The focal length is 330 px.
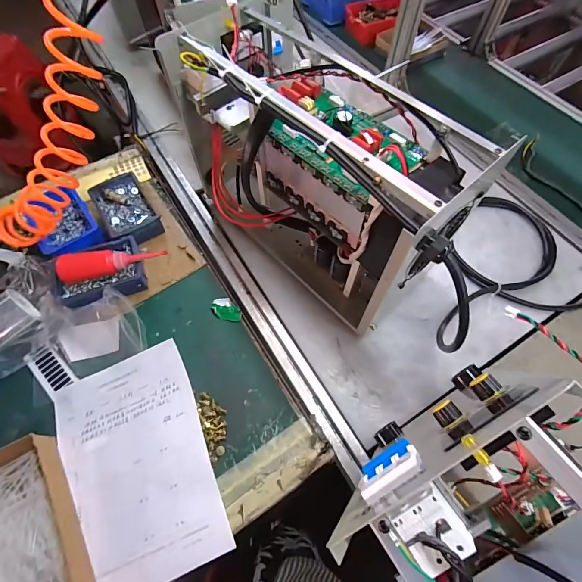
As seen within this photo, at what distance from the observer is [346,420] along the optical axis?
524 mm

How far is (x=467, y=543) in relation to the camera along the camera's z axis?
0.753 ft

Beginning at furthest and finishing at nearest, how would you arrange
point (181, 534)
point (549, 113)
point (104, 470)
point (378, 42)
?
1. point (378, 42)
2. point (549, 113)
3. point (104, 470)
4. point (181, 534)

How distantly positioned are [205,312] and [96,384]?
0.20 m

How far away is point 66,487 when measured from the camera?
45.7cm

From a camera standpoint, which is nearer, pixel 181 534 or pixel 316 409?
pixel 181 534

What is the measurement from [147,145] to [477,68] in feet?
3.26

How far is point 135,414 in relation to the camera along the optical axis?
499 mm

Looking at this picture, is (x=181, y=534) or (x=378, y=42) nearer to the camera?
(x=181, y=534)

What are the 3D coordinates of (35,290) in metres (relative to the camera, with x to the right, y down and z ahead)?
(-0.456, -0.001, 0.595)

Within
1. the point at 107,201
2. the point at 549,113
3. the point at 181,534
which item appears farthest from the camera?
the point at 549,113

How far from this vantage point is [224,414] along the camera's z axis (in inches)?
19.91

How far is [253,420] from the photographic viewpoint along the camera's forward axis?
0.50m

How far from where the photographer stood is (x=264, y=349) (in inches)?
22.00

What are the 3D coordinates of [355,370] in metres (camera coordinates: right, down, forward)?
(0.108, 0.134, 0.551)

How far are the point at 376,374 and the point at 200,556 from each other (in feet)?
1.14

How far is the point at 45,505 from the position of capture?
43.9 centimetres

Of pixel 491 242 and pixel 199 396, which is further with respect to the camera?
pixel 491 242

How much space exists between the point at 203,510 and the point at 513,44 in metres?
2.19

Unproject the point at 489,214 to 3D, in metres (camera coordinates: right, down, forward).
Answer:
(0.423, -0.163, 0.690)

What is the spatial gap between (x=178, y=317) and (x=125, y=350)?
3.85 inches

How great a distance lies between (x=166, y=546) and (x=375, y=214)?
490 millimetres

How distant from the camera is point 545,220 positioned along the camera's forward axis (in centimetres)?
67.7
